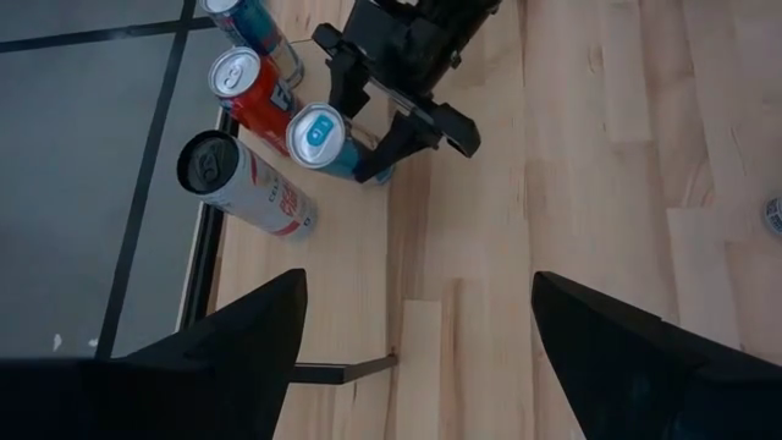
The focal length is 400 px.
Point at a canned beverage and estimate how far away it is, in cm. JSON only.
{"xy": [224, 172], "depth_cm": 30.5}
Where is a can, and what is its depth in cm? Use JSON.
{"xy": [257, 97], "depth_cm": 37.5}
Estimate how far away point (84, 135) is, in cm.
189.7
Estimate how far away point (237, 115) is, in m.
0.393
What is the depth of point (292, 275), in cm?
9.7
